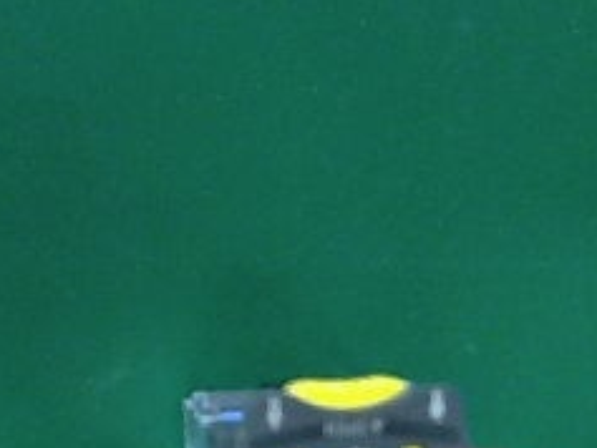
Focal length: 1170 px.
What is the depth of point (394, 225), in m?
0.161
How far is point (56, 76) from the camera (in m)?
0.155
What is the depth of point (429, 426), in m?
0.142
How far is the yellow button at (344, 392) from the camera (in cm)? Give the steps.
Actual span ≈ 1.5 cm
Edge pixels: (293, 395), (407, 390)
Span in pixels = sqrt((407 - 293)^2 + (395 - 390)^2) = 114 px
Depth = focal length * actual span / span in pixels = 1170 * 1.5 / 114 = 15.4 cm
